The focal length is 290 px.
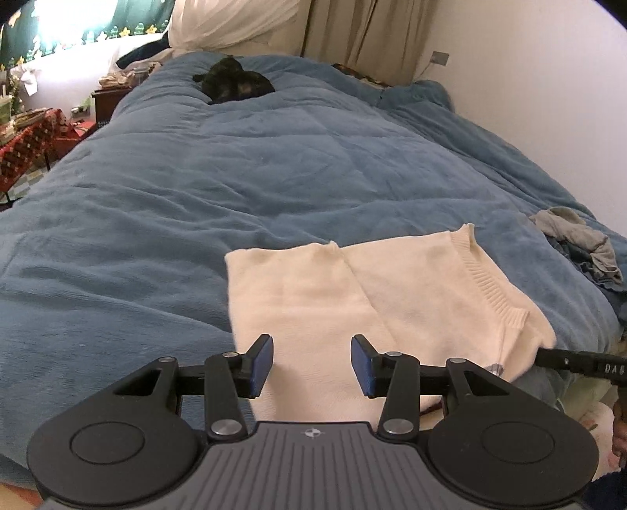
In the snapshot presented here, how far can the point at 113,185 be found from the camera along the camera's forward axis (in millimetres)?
301

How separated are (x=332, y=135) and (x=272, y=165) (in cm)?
23.1

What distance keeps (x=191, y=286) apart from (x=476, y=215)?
1.297 feet

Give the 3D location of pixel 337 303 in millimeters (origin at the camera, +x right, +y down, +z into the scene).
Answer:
(18, 23, 221)

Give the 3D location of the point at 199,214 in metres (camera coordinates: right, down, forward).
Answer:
(-0.138, -0.071, 0.329)

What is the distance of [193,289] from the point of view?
0.24 meters

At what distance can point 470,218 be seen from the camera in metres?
0.38

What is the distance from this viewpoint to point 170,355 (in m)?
0.16

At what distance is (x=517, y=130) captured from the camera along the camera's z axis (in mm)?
954

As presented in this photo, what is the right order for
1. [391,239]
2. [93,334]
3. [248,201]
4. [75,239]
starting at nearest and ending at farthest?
[93,334], [75,239], [391,239], [248,201]

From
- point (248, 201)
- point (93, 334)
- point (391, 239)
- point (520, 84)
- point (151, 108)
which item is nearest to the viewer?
point (93, 334)

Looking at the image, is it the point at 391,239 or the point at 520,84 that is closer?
the point at 391,239

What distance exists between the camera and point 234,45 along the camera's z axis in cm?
127.4

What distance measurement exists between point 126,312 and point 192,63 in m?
1.42

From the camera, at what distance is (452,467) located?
43 millimetres

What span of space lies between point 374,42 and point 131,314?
78.33 inches

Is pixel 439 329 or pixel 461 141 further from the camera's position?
pixel 461 141

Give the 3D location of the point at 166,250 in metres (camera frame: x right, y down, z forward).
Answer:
(-0.143, -0.022, 0.258)

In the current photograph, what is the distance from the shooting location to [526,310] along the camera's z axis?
0.771 ft

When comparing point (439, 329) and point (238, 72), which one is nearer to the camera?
point (439, 329)

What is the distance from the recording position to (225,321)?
219 mm

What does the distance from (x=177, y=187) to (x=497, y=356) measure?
0.42 metres

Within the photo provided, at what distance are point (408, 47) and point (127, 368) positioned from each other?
213.4 centimetres
